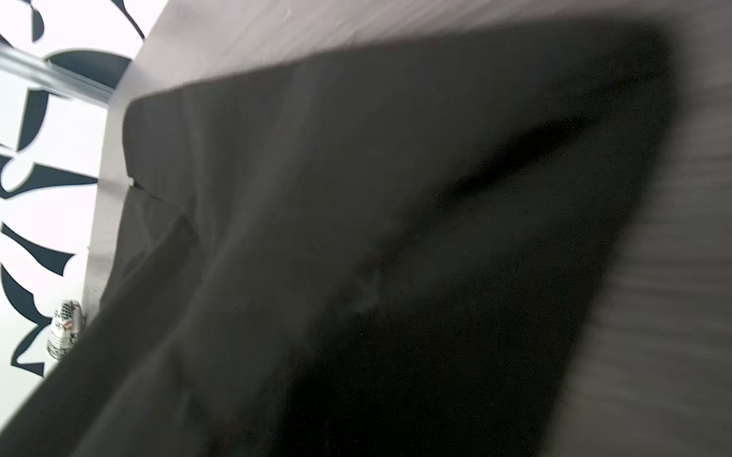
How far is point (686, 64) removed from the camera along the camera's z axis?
2.66 inches

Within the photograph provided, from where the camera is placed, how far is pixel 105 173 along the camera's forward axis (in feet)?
1.545

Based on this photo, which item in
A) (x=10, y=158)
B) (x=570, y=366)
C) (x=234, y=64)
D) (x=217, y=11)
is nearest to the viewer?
(x=570, y=366)

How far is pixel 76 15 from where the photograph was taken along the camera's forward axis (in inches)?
16.01

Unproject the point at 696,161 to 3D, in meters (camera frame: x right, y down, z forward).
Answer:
(0.054, -0.010, 0.064)

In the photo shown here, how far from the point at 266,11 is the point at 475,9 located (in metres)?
0.128

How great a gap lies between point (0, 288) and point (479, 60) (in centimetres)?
74.6

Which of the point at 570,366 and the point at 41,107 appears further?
the point at 41,107

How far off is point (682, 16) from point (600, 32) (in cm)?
1.1

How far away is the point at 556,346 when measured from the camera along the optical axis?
0.231 ft

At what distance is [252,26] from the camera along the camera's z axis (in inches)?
7.24

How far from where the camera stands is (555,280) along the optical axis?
0.072 m

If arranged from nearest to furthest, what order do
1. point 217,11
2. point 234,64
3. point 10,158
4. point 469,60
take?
point 469,60 < point 234,64 < point 217,11 < point 10,158

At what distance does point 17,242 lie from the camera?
471 mm

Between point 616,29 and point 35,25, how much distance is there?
681 mm

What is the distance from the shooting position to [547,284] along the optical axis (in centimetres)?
7.3

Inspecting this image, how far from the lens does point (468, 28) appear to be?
0.094 meters

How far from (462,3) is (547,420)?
0.324 feet

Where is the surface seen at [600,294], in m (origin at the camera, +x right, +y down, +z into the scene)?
(0.043, 0.012, 0.068)

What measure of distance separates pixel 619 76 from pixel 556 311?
0.146 feet

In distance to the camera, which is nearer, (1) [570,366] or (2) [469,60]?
(1) [570,366]

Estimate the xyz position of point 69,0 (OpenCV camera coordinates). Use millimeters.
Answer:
(-388, -281, 385)

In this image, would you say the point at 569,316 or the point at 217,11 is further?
the point at 217,11
